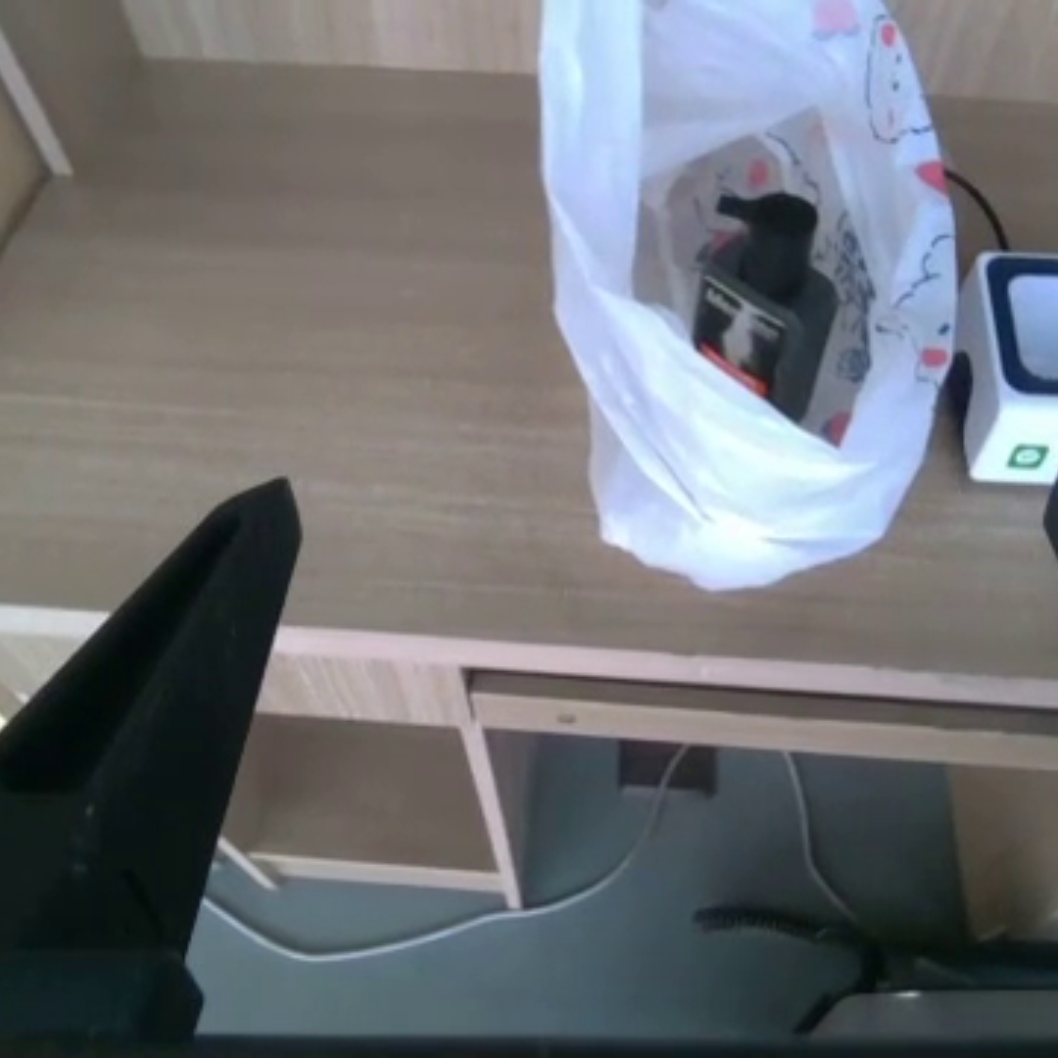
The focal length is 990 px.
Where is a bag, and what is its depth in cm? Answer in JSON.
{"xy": [712, 98], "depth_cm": 53.5}
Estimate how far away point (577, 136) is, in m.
0.400
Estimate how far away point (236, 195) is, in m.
0.612
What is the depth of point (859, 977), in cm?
98.9
